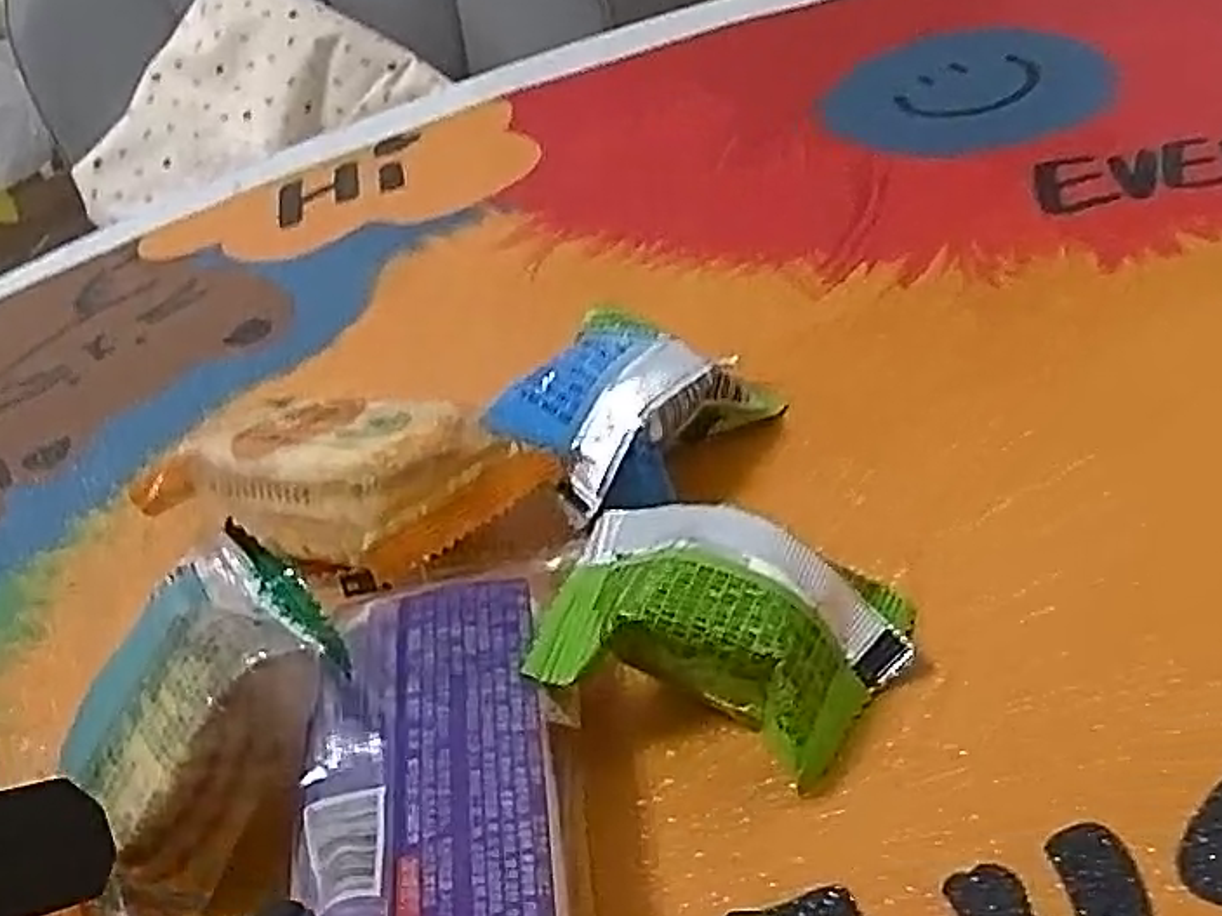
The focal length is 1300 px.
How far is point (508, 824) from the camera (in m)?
0.198
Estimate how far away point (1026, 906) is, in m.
0.184
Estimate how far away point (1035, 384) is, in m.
0.260
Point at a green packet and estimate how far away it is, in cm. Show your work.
Location: (720, 602)
Endpoints: (572, 568), (875, 691)
Span in pixels = sqrt((875 - 572)^2 + (691 - 568)^2) = 327 px
Actual span ≈ 5.7 cm
Depth = focal length * actual span / span in pixels = 1300 * 5.7 / 327 = 22.7 cm
